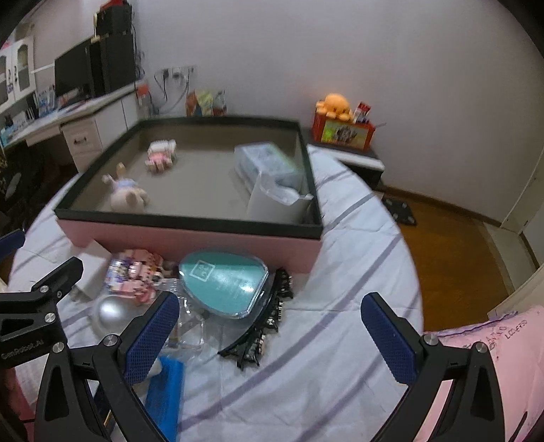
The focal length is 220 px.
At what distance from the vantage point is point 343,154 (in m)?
1.057

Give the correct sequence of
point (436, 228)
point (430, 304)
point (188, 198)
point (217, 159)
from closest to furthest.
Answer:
point (188, 198) < point (217, 159) < point (430, 304) < point (436, 228)

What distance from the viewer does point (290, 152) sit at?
1.101 ft

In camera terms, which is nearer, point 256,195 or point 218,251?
point 218,251

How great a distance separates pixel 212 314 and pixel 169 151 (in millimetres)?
240

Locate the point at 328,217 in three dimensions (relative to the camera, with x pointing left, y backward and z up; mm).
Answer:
(-66, -247, 4)

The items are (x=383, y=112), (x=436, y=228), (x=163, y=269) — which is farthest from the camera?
(x=436, y=228)

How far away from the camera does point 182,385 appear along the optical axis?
11.2cm

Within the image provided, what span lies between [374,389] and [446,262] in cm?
152.9

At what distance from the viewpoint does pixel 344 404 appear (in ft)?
0.361

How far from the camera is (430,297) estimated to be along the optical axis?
948 millimetres

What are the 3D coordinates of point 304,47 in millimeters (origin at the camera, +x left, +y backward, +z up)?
(-182, -918, 965)

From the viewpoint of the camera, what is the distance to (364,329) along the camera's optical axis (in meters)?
0.156

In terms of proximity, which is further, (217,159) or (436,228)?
(436,228)

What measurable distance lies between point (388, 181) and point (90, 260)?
175.9 cm

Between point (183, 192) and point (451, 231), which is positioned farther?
point (451, 231)

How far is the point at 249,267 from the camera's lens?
0.160 m

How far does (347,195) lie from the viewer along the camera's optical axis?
11.02 inches

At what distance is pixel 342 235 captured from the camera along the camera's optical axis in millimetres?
229

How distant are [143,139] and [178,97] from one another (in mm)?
1092

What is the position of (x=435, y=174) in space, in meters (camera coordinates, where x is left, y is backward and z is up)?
(-1.329, -1.387, 0.398)

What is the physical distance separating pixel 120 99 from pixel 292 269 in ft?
4.291

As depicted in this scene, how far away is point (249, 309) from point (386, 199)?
1634 mm
